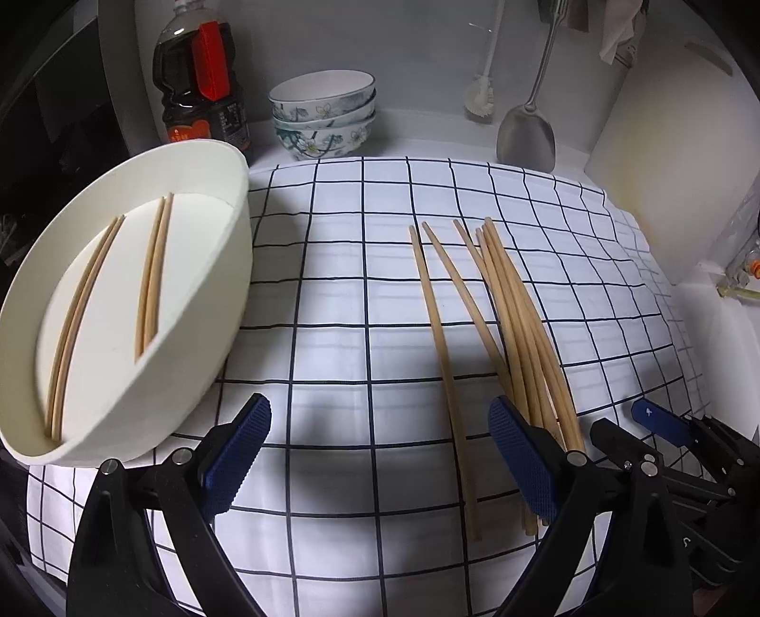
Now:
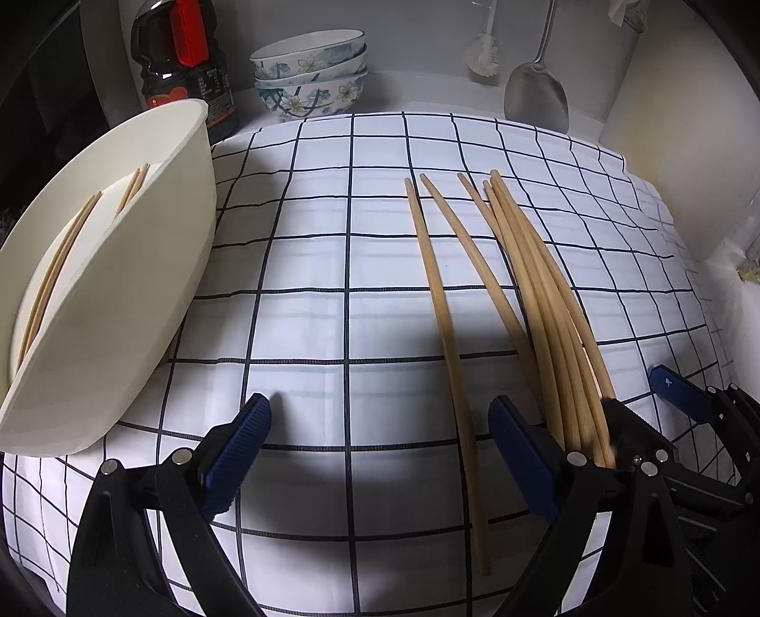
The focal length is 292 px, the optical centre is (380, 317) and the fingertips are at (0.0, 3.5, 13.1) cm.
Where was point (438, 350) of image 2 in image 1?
[437, 373]
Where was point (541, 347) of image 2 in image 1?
[515, 369]
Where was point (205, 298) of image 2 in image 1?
[248, 328]
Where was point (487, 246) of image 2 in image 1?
[476, 287]
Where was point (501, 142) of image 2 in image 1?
[492, 186]
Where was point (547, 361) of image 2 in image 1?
[520, 381]
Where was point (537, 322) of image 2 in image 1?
[513, 350]
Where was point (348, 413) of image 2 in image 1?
[372, 420]
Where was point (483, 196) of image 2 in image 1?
[475, 241]
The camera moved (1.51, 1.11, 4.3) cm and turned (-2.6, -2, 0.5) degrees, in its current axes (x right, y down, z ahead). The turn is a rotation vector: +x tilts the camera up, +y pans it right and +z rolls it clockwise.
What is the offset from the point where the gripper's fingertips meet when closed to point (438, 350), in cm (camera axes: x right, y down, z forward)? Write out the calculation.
Same point in image 1: (437, 373)
Lens distortion: too large to triangulate
Depth ≈ 13.5 cm
Right of the camera = (x - centre x) · depth / focal length = (438 - 380) · 13.5 / 292 = 2.7 cm
Down from the camera = (y - centre y) · depth / focal length = (350 - 317) · 13.5 / 292 = 1.5 cm
From the fingertips = (right, down, depth) - fingertips = (2.7, 1.5, 13.5) - (0.0, 3.5, 13.1) = (2.7, -2.0, 0.4) cm
If I closed now, would that point be between the fingertips? maybe
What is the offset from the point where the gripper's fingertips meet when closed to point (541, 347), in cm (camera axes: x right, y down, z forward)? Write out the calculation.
Same point in image 1: (515, 369)
Lens distortion: too large to triangulate
Depth ≈ 12.7 cm
Right of the camera ≈ 7.9 cm
Down from the camera ≈ 1.4 cm
From the fingertips = (right, down, depth) - fingertips = (7.9, 1.4, 12.7) - (0.0, 3.5, 13.1) = (7.9, -2.1, -0.4) cm
If I closed now, would that point be between the fingertips? no
